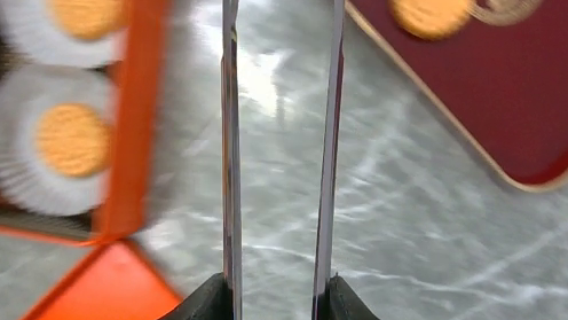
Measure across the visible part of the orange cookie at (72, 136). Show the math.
Physical size ≈ 4.7 cm
Edges: (67, 176), (77, 104)
Size in the image = √((77 − 67)² + (176 − 104)²) = 73 px
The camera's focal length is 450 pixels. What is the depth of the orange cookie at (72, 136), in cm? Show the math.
Depth = focal length × physical size ÷ size in the image = 450 × 4.7 ÷ 73 = 29.0 cm
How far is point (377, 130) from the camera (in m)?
0.30
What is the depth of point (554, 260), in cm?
30.2
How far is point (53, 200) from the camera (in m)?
0.30
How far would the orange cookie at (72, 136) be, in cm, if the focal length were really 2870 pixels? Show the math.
Depth = focal length × physical size ÷ size in the image = 2870 × 4.7 ÷ 73 = 184.8 cm
